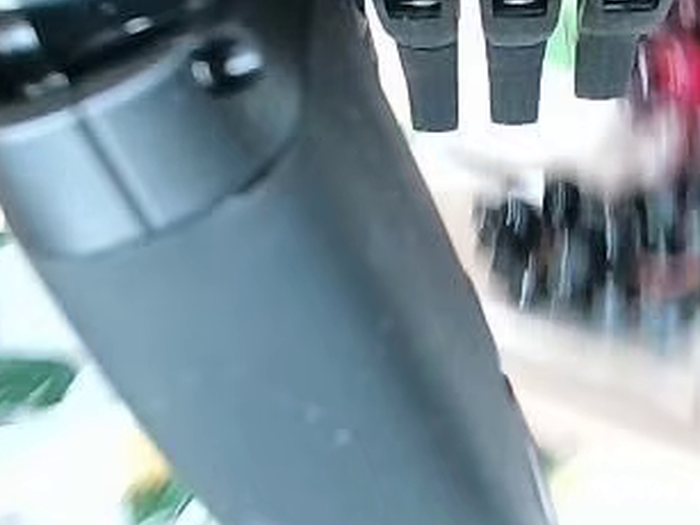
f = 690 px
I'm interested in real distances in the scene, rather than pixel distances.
Judging from the image, how far is the spot at (438, 295) from the spot at (479, 345)?

Roughly 1.3 centimetres

Estimate depth: the spot at (402, 482).

Roughly 7.6 centimetres

Estimate the distance between the camera and the spot at (185, 421).

Roughly 6.8 centimetres

Camera-to-spot at (183, 517) range?

Roughly 25.0 centimetres

So how far away from us is the spot at (479, 345) in this picture?

Roughly 8.4 centimetres

Please report the distance between the lens and the spot at (375, 487).

Roughly 7.5 centimetres

i need the depth for the spot at (128, 35)

Roughly 5.6 centimetres

Please tell me the depth of the spot at (438, 295) as seen from the camera.

Roughly 7.6 centimetres

